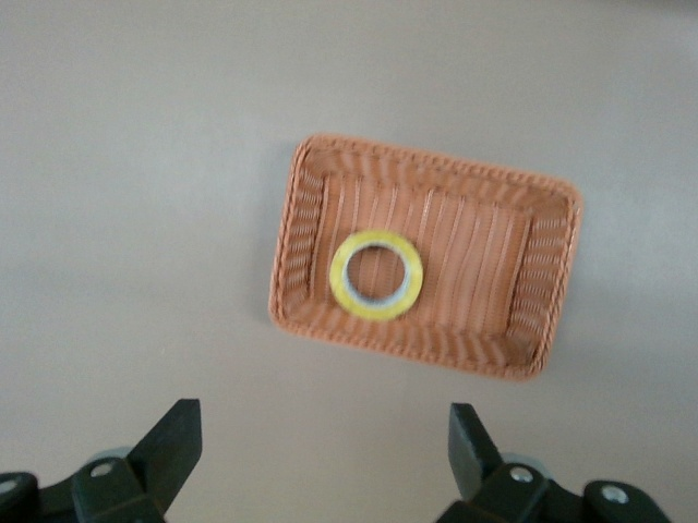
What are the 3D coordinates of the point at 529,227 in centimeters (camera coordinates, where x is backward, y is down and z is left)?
(-54.3, -5.0, -22.8)

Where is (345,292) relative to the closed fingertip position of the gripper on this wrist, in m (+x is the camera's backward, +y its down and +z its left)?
(-0.380, -0.028, -0.001)

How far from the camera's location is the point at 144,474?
0.366ft

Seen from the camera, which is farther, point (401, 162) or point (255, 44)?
point (255, 44)

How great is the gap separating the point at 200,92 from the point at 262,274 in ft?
0.843

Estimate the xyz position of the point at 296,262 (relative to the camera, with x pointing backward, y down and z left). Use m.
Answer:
(-0.540, -0.005, 0.072)

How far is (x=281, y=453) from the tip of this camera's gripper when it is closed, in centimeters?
49.4

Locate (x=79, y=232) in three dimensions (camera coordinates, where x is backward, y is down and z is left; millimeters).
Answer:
(-590, -47, 385)

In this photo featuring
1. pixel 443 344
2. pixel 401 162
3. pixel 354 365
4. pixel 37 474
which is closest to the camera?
pixel 401 162

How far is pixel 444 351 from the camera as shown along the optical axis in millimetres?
528

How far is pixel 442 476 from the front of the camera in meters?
0.591

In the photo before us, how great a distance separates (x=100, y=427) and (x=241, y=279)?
31.2 centimetres

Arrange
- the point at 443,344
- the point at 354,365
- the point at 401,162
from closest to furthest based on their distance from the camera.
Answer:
the point at 401,162
the point at 443,344
the point at 354,365

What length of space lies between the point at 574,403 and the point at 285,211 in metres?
0.461

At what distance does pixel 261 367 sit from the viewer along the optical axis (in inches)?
23.37

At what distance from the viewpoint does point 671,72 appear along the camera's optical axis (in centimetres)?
52.2

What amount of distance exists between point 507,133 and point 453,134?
6.9 cm

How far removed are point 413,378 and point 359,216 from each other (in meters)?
0.234

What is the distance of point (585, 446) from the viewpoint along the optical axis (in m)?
0.574

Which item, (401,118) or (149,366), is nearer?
(401,118)

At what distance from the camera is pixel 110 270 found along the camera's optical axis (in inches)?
23.34

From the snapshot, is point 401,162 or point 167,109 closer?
point 401,162

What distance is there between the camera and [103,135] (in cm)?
57.5

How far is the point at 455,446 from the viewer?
0.142 metres

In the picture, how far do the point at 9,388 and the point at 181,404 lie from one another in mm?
670

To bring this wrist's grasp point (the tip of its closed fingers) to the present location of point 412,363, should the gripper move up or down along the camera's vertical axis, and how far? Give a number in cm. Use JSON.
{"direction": "down", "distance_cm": 7.1}

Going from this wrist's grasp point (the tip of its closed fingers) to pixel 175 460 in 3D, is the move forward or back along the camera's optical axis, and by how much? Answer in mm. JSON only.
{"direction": "back", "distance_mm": 37}
